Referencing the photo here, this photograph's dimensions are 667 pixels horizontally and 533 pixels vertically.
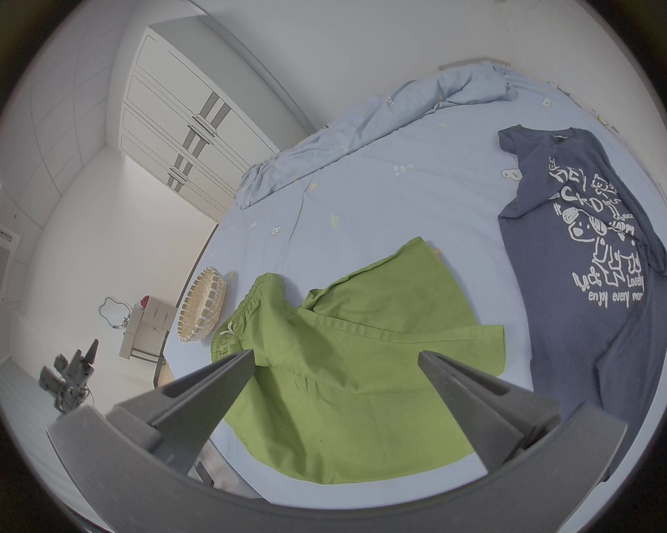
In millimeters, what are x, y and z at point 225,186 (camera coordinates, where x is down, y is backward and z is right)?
(-791, -1528, -1055)

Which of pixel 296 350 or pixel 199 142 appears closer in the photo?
pixel 296 350

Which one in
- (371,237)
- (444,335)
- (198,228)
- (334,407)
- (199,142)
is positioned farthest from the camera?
(198,228)

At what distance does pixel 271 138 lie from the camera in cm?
106.8

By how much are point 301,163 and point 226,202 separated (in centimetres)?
153.6

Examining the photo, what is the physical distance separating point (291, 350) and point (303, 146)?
0.804 metres

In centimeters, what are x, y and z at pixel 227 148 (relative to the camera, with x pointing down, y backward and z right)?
(-92.9, -113.5, -83.2)

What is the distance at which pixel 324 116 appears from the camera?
1259 millimetres

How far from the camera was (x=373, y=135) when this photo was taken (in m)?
0.499

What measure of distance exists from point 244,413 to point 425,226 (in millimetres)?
405

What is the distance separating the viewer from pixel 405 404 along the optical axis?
0.162m

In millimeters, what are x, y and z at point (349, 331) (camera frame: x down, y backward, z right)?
(89, -242, 23)

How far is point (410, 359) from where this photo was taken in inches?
7.07

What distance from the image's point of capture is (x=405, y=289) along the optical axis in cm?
22.0

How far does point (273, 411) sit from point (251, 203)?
2.999 feet

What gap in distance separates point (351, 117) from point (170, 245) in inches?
135.51

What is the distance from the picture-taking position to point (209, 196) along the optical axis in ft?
5.496

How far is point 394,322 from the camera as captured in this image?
21.2 centimetres

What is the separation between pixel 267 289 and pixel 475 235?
0.362 meters

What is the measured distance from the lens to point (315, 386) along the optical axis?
0.226 metres

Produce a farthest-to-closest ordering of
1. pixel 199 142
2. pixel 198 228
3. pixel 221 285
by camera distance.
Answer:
pixel 198 228 > pixel 199 142 > pixel 221 285

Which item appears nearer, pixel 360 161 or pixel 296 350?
pixel 296 350

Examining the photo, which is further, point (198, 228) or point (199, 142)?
point (198, 228)
